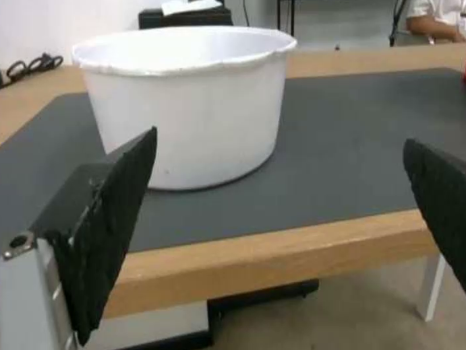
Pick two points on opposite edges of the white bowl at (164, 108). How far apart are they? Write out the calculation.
Actual size ≈ 18.3 cm
Edges: (94, 110), (281, 105)
Apparent size = √((281 - 94)² + (110 - 105)²) = 187 px
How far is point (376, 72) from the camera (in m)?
0.69
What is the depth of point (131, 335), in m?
1.06
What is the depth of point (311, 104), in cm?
52.0
